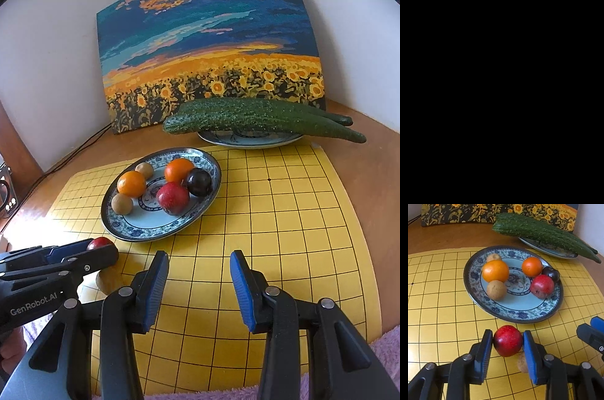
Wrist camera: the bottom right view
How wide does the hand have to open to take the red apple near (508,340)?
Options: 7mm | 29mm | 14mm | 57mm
29mm
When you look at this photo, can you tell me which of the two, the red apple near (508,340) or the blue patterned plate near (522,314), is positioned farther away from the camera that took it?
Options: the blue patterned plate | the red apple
the blue patterned plate
